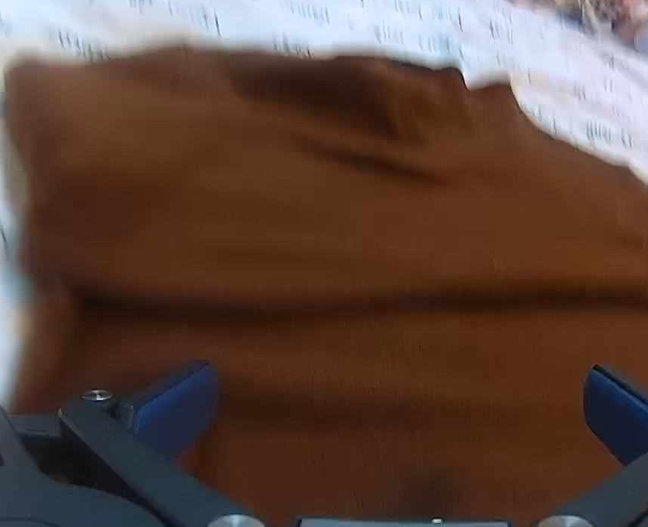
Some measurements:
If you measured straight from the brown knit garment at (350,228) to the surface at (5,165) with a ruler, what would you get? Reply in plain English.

Taking depth into account, the brown knit garment at (350,228) and the surface at (5,165) are 14.0 centimetres apart.

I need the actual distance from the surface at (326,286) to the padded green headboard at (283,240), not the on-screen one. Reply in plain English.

No padded green headboard in view, so I can't say.

